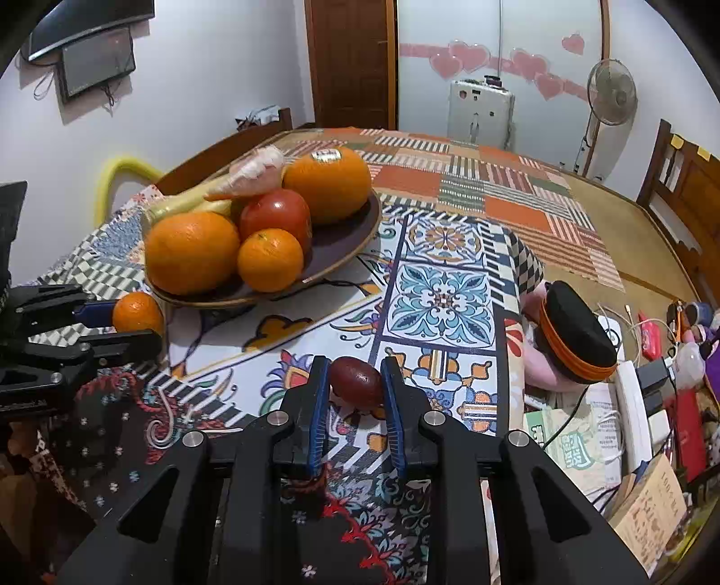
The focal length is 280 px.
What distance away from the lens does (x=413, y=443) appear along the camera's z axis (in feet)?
0.230

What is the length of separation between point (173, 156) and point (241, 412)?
1677 mm

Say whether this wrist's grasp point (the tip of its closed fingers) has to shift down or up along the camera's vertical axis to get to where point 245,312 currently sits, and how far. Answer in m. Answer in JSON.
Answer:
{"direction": "up", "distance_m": 0.027}

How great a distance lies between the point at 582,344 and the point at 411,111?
1996 mm

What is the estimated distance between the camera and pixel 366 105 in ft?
7.157

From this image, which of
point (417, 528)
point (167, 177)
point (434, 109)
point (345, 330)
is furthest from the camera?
point (434, 109)

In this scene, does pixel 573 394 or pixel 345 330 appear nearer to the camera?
pixel 345 330

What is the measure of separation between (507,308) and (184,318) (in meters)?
0.212

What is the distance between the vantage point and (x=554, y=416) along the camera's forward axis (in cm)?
25.0

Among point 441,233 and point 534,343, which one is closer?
point 441,233

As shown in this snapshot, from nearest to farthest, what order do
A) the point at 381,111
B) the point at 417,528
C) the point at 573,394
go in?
the point at 417,528, the point at 573,394, the point at 381,111

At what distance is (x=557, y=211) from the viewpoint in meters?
0.616

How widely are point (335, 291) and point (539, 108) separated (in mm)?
2098

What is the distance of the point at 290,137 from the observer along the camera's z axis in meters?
1.100

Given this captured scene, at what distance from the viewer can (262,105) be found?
1769 mm

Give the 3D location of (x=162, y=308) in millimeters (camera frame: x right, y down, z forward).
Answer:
(-140, 8, 172)

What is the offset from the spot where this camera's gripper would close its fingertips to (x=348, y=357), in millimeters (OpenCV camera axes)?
(-3, -10, -6)

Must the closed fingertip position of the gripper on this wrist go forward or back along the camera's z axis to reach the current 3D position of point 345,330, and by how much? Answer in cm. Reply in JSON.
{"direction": "forward", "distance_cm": 2.7}

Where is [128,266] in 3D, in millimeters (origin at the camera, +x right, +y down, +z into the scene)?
(-233, -33, 220)

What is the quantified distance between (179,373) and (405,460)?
134 millimetres

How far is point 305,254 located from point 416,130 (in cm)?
204.1

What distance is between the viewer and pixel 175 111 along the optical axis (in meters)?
1.065

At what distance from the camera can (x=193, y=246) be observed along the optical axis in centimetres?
12.7

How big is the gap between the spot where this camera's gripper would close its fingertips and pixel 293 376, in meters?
0.032

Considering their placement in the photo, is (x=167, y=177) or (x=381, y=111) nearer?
(x=167, y=177)

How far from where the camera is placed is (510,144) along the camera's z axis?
1.516 meters

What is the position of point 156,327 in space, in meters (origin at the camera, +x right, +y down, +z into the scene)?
(-0.114, 0.017, 0.133)
